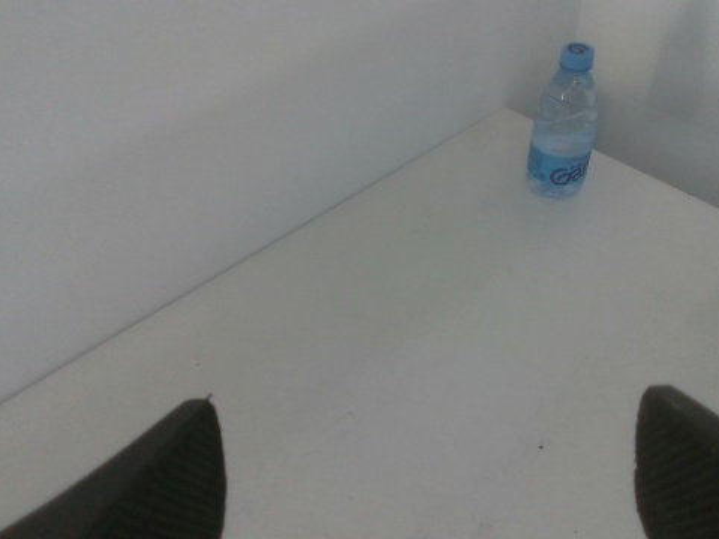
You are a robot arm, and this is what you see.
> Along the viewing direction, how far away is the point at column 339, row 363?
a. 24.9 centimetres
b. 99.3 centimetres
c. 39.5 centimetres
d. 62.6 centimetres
d
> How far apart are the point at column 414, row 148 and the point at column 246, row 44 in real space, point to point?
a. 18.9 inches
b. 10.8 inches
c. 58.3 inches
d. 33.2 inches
b
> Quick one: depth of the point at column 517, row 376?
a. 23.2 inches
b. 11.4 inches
a
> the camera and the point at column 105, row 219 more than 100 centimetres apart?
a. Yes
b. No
b
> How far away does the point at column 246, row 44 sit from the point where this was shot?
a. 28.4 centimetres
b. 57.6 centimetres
b
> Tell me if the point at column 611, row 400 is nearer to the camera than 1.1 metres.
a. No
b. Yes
b
